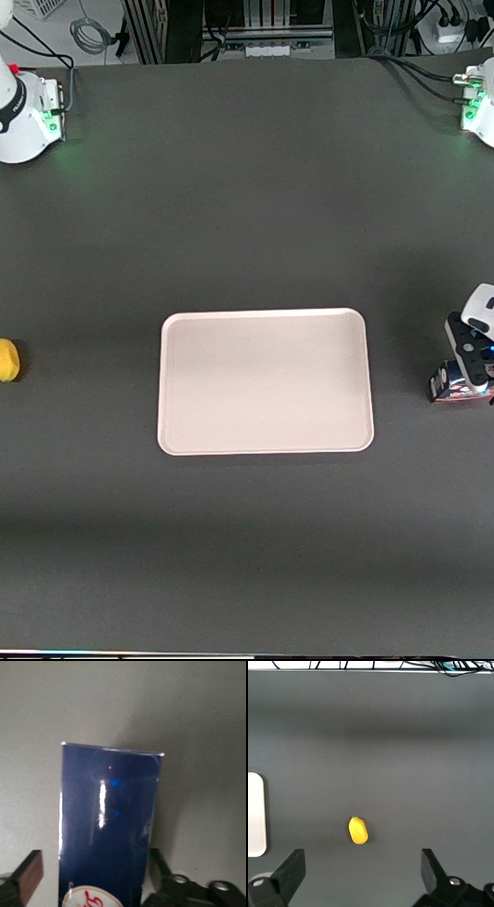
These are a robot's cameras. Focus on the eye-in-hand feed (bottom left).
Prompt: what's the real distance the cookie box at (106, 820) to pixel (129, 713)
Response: 10.7 centimeters.

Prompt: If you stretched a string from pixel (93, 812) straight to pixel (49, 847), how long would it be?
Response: 11.9 centimeters.

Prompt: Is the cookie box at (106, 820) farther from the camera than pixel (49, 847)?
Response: No.

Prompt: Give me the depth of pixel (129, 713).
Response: 17.8 centimeters.

